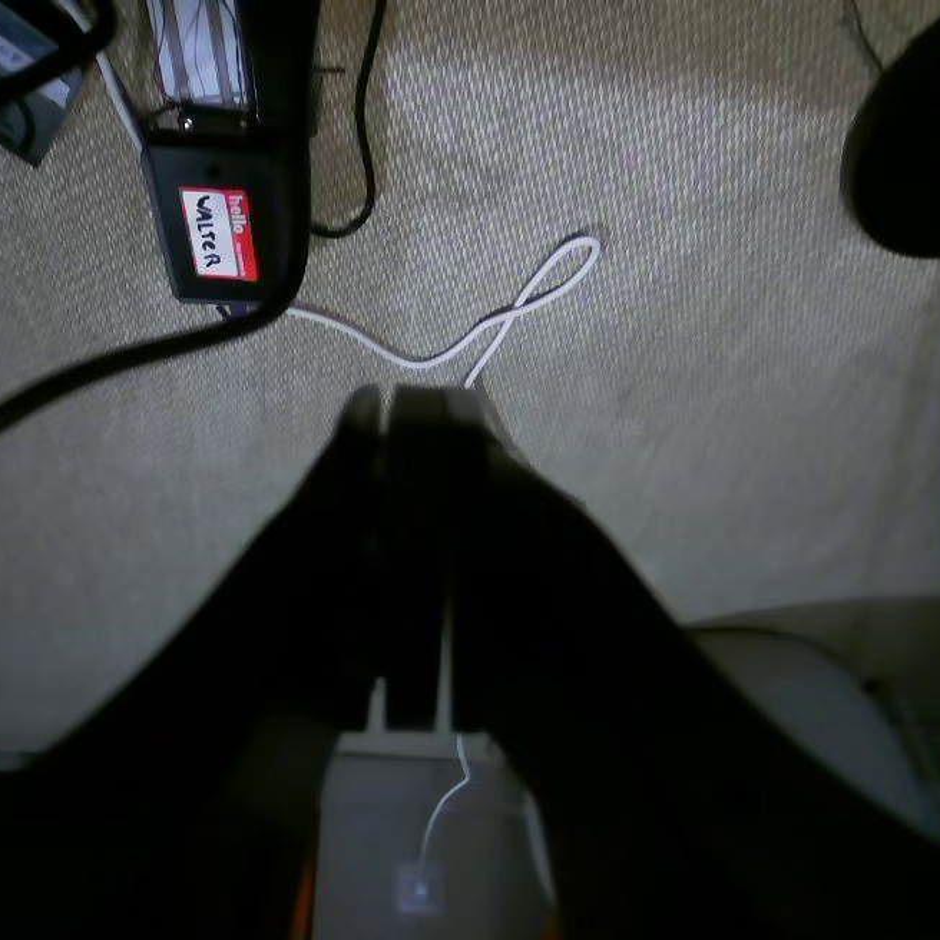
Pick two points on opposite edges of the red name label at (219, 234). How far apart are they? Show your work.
Real span ~ 6.9 cm
Endpoints: (213, 188), (225, 279)
Apparent span = sqrt((225 - 213)**2 + (279 - 188)**2) = 92 px
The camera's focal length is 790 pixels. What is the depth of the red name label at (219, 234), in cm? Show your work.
Depth = focal length * real span / apparent span = 790 * 6.9 / 92 = 59.2 cm
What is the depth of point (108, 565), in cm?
108.1
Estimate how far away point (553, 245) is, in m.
0.708
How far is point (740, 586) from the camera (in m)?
1.147
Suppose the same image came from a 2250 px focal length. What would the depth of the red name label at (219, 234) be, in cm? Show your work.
Depth = focal length * real span / apparent span = 2250 * 6.9 / 92 = 168.8 cm
